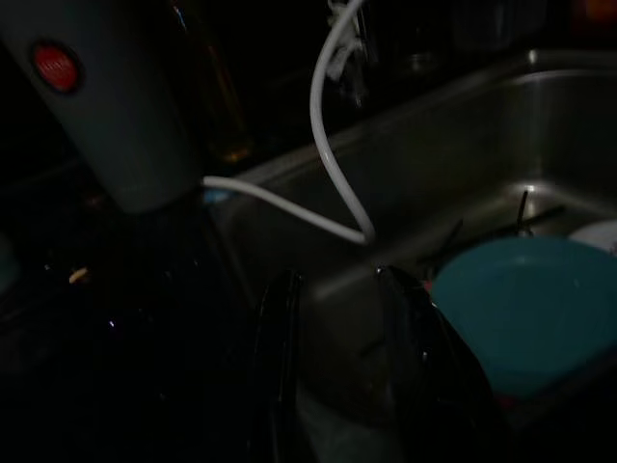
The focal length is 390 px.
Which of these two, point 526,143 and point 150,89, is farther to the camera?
point 526,143

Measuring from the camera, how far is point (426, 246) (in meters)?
0.60

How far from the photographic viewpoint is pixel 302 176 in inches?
19.56

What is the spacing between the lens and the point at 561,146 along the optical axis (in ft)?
1.83

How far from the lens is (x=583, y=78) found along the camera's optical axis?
502mm

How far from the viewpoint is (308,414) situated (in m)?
0.22

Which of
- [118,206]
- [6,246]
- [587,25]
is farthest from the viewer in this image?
[587,25]

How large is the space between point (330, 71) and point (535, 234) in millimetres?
373

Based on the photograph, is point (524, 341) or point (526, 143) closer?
point (524, 341)

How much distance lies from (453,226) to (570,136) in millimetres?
199

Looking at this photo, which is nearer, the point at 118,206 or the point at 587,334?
the point at 587,334

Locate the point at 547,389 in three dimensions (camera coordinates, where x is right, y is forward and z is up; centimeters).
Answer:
(10.4, 17.0, -7.1)

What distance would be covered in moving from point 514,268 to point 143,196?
1.440 feet

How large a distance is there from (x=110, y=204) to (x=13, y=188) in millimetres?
122

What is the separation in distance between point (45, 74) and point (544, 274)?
0.56m

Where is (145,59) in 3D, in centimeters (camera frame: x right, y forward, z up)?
(-16.2, 38.0, 16.5)

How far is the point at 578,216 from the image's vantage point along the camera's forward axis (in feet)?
1.81

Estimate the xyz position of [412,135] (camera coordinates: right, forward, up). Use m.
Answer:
(0.139, 0.534, 0.128)

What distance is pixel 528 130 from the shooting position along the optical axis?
0.57 metres

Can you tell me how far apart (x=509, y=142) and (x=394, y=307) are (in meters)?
0.58

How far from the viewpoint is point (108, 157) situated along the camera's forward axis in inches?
15.71

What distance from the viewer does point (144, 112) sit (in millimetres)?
388

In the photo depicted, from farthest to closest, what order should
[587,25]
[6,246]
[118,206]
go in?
[587,25], [118,206], [6,246]
